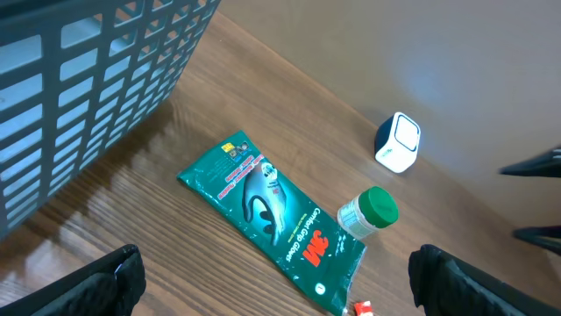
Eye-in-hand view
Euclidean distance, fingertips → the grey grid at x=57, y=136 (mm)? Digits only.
212
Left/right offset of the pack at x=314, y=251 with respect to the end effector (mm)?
right 48
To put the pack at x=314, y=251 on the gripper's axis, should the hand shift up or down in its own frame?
down
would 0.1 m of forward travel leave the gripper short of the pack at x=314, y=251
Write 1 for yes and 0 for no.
1
